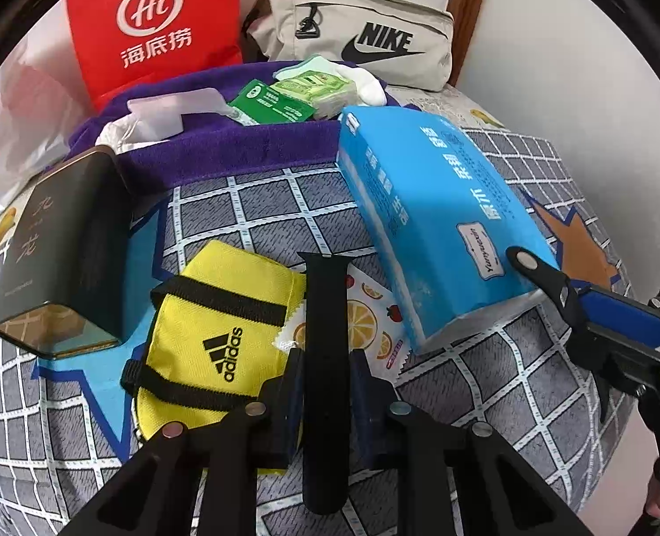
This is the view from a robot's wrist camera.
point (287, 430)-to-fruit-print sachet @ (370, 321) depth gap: 0.070 metres
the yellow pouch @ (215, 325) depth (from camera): 0.112 metres
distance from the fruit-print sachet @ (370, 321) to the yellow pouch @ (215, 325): 0.078 metres
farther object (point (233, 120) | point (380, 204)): point (233, 120)
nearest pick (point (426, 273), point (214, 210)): point (426, 273)
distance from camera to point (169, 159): 0.158 metres
